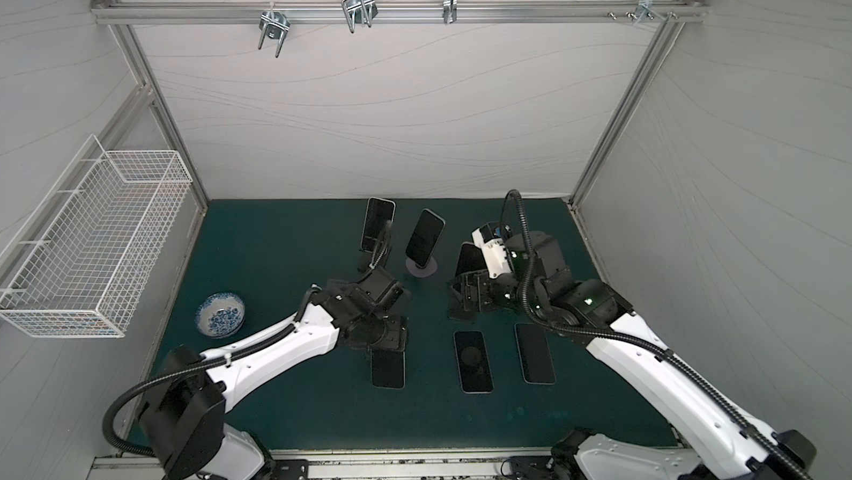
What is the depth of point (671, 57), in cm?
90.2
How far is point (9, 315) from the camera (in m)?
0.56
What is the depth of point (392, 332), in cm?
73.4
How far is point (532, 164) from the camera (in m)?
1.17
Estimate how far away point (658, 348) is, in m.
0.47
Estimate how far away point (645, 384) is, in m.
0.46
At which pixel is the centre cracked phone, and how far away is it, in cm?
(475, 371), 88.6 cm
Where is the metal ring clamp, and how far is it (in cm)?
(450, 14), 80.0 cm
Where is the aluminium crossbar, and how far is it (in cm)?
(621, 12), 81.7 cm
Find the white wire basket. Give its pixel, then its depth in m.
(81, 264), 0.694 m
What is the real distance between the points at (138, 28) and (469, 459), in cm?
113.9
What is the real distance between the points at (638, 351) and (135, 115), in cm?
102.1
